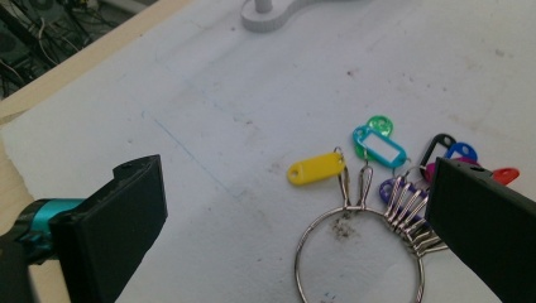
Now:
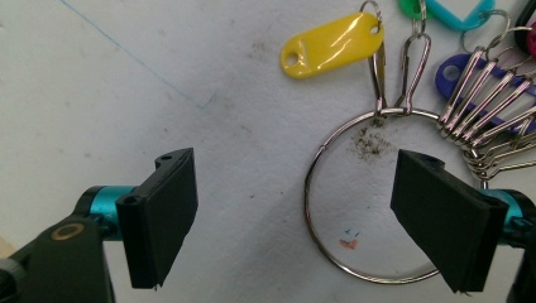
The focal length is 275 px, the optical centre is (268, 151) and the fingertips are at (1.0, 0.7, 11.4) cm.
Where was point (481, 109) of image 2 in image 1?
[407, 209]
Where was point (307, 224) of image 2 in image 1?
[297, 285]
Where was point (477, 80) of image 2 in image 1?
[401, 192]
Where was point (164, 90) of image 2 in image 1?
[215, 185]
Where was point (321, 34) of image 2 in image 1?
[311, 162]
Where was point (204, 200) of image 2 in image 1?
[224, 259]
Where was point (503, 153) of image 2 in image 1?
[426, 239]
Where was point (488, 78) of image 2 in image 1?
[408, 193]
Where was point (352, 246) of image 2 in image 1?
out of view
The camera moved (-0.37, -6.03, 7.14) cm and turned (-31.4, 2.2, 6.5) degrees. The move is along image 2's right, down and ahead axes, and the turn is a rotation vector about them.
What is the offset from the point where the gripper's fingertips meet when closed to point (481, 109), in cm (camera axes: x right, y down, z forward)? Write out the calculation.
Match in image 1: (407, 209)
Lens distortion: small
Without the rotation = (407, 209) rotated by (31.4, -2.2, -6.5) degrees = (398, 38)
Parallax in x = 398 - 481 = -83 px
Pixels from centre = 398 - 268 = 130 px
Depth = (focal length * move right - pixels from centre * move ahead) / parallax = (275 * (-0.37) - 130 * 7.14) / (-83) = (-101.75 - 928.2) / (-83) = -1029.95 / (-83) = 12.4 cm
Right of the camera = (x - centre x) * depth / focal length = (481 - 268) * 12.4 / 275 = 9.6 cm
Down from the camera = (y - centre y) * depth / focal length = (109 - 151) * 12.4 / 275 = -1.9 cm
Offset = (right, down, depth) - fingertips = (9.6, -1.9, 12.4) - (1.0, 0.7, 11.4) = (8.6, -2.6, 1.0) cm
Between the fingers? no
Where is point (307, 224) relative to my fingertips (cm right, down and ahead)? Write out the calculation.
Match in image 1: (297, 285)
Lens distortion: small
Without the rotation = (297, 285) rotated by (31.4, -2.2, -6.5) degrees = (289, 122)
Parallax in y = 122 - 224 = -102 px
Pixels from centre = 122 - 151 = -29 px
Depth = (focal length * move down - pixels from centre * move ahead) / parallax = (275 * (-6.03) - (-29) * 7.14) / (-102) = (-1658.25 - (-207.06)) / (-102) = -1451.19 / (-102) = 14.2 cm
Right of the camera = (x - centre x) * depth / focal length = (307 - 268) * 14.2 / 275 = 2.0 cm
Down from the camera = (y - centre y) * depth / focal length = (224 - 151) * 14.2 / 275 = 3.8 cm
Offset = (right, down, depth) - fingertips = (2.0, 3.8, 14.2) - (1.0, 0.7, 11.4) = (1.0, 3.1, 2.8) cm
Between the fingers? no
